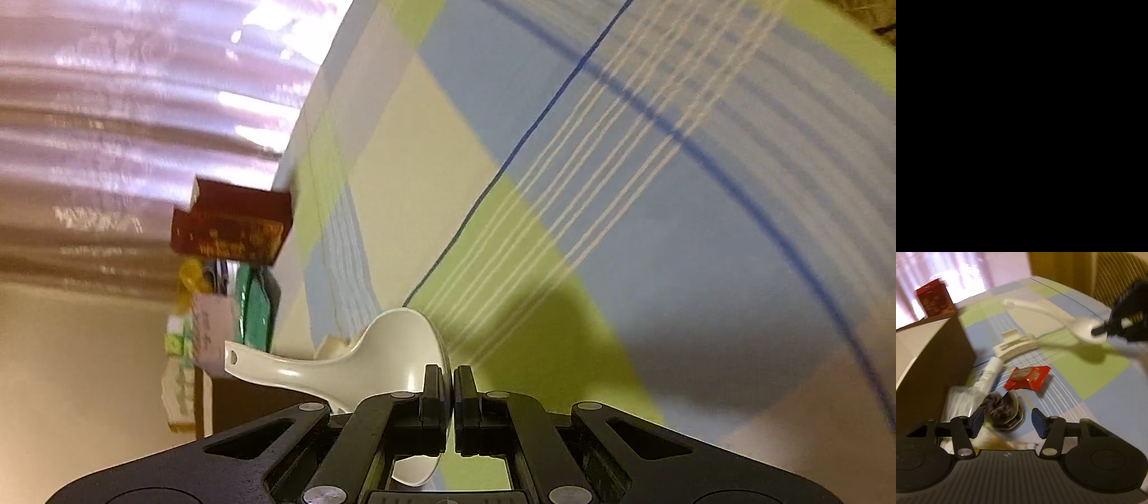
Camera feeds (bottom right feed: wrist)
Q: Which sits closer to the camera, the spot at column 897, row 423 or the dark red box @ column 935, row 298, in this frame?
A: It's the spot at column 897, row 423.
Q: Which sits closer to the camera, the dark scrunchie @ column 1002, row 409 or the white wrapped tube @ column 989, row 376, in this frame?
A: It's the dark scrunchie.
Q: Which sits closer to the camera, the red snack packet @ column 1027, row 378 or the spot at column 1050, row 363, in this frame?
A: It's the red snack packet @ column 1027, row 378.
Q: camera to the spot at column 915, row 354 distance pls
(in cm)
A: That's 32.5 centimeters.
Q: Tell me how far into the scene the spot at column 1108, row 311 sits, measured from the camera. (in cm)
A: 34.6 centimeters, roughly.
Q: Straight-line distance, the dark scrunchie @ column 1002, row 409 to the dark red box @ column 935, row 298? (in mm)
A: About 420 millimeters.
